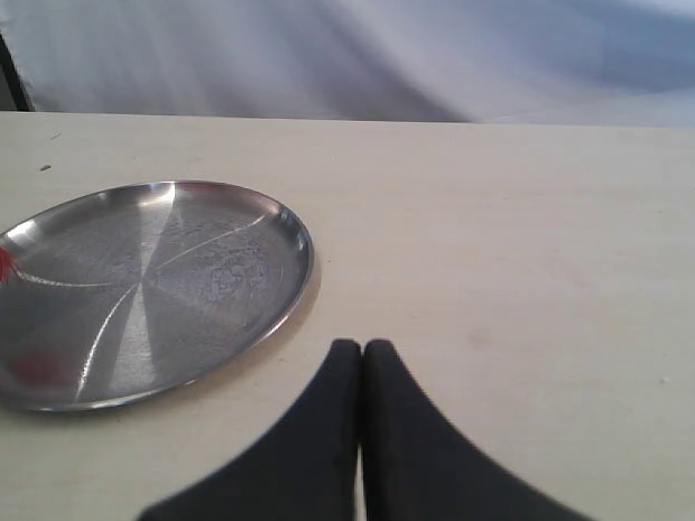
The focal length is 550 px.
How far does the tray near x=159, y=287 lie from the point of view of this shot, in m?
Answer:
0.393 m
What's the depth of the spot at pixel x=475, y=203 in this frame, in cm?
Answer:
48.1 cm
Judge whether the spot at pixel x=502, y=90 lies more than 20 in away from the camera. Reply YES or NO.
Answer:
YES
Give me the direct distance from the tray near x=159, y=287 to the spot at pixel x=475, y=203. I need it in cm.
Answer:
26.9 cm
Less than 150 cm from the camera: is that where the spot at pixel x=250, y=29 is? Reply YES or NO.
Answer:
YES
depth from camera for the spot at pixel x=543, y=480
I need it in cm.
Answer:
28.0 cm
